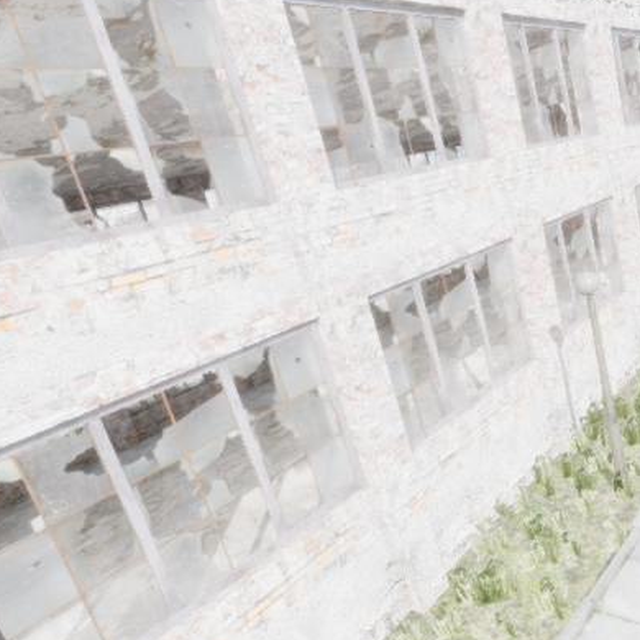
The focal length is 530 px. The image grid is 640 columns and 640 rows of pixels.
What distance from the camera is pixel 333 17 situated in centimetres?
816

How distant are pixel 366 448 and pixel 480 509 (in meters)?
2.73

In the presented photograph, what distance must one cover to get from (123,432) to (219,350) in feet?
34.6

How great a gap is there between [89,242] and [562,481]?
25.7ft

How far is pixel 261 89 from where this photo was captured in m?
5.65

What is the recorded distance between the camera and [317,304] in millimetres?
6053

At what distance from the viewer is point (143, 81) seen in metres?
8.54

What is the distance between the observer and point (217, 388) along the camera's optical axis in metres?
16.5

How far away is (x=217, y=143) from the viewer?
44.6 feet

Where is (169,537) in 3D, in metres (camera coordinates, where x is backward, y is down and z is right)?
(-8.29, 3.51, -2.38)

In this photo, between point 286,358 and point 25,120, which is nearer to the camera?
point 25,120

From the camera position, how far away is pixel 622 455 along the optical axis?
7.37 metres

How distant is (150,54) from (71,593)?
7.62 metres

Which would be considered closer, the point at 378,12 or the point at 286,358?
the point at 378,12

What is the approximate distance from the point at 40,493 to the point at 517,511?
11158 mm

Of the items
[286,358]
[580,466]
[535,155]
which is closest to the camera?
[580,466]

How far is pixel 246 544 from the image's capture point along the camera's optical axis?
287 inches

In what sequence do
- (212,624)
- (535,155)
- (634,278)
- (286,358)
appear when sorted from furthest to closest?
(286,358) > (634,278) > (535,155) > (212,624)

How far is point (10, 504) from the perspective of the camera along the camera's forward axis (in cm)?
1274

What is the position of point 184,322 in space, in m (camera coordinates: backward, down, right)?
(-5.06, 0.05, -1.25)

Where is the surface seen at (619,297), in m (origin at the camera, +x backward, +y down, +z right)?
(-11.44, -0.47, 6.76)

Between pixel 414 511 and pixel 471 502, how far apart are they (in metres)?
1.55

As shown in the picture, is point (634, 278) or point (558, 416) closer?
point (558, 416)
